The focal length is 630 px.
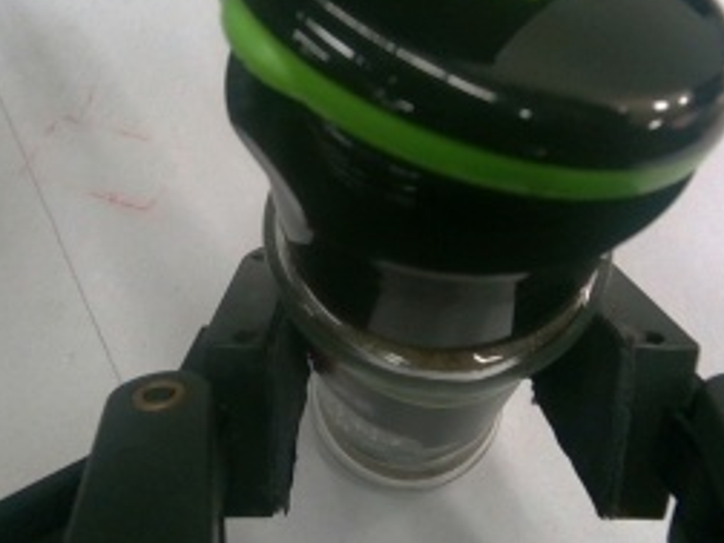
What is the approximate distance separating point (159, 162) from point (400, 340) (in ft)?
0.455

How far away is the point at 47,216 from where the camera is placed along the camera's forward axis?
0.558 feet

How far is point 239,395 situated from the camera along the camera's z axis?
6.5 centimetres

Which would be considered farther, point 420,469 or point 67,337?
point 67,337

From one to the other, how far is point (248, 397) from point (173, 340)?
9.4 centimetres

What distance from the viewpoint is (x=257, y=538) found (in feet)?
0.431

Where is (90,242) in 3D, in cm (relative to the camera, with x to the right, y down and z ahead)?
(-7.2, -0.8, 16.6)

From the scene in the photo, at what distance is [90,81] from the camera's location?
0.635 feet

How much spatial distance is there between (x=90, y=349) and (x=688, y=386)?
131mm

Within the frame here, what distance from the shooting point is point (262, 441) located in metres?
0.067

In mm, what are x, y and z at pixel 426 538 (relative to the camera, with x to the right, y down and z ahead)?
(13, 55, 131)

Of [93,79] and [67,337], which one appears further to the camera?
[93,79]

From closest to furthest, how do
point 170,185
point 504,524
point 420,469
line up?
1. point 420,469
2. point 504,524
3. point 170,185

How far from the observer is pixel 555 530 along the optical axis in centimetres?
13.1

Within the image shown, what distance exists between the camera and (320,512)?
134mm

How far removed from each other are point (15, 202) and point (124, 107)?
0.042 meters

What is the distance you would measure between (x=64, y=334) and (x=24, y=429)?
0.024 metres

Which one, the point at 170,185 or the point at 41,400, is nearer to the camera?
the point at 41,400

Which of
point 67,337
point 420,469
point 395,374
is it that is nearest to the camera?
point 395,374

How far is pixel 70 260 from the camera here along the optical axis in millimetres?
164

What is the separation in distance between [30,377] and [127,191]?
56 millimetres

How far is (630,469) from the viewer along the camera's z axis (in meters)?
0.072

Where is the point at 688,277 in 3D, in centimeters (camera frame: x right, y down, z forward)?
(8.3, 0.1, 15.9)
